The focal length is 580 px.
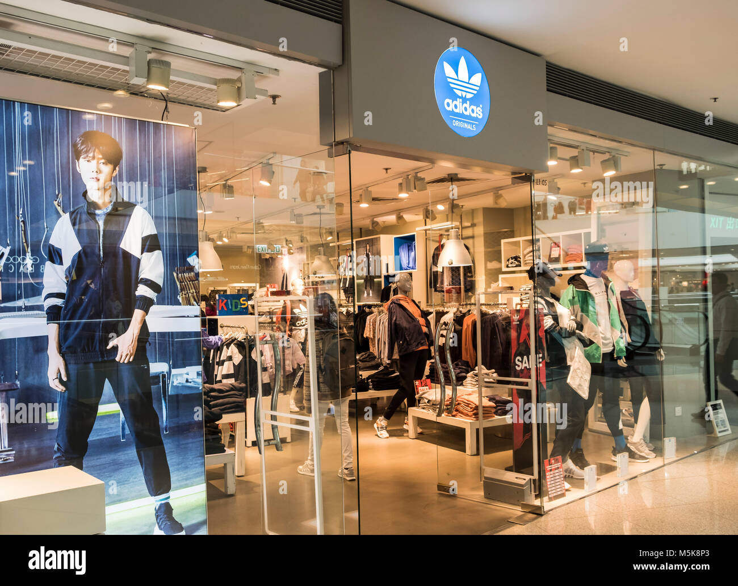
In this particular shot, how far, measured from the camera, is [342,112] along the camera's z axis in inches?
130

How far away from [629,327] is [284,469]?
368 cm

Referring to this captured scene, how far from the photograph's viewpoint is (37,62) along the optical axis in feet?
8.27

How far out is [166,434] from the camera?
285cm

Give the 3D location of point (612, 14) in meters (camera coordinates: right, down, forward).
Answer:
(1.61, -1.84, 3.82)

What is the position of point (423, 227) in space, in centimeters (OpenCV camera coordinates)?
(49, -58, 513)

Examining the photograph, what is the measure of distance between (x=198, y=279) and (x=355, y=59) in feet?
4.99

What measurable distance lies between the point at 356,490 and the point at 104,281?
181 centimetres

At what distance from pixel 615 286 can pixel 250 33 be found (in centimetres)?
394

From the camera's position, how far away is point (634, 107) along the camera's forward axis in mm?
5422

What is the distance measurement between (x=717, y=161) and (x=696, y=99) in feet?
3.54

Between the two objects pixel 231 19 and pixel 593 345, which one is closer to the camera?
pixel 231 19

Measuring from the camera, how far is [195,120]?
2.97 m

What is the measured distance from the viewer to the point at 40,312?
249 centimetres

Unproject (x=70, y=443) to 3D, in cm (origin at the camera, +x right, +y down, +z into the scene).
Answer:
(-131, 66, 254)

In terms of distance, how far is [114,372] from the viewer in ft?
8.80

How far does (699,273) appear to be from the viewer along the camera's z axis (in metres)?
6.17

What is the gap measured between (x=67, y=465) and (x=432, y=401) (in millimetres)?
3099

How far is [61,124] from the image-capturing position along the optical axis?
2.56 metres

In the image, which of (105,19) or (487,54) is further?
(487,54)
